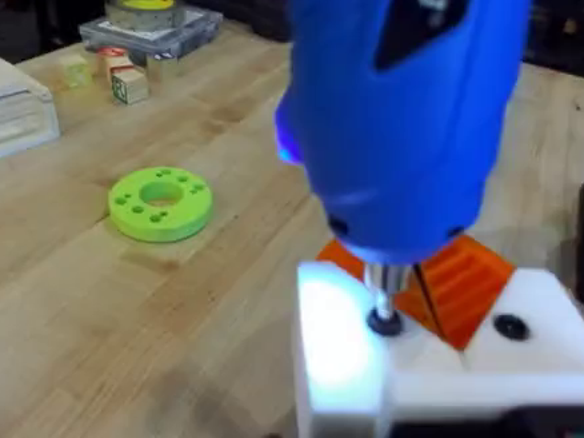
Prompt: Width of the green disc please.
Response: Roughly 86 mm.

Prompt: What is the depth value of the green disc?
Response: Roughly 439 mm.

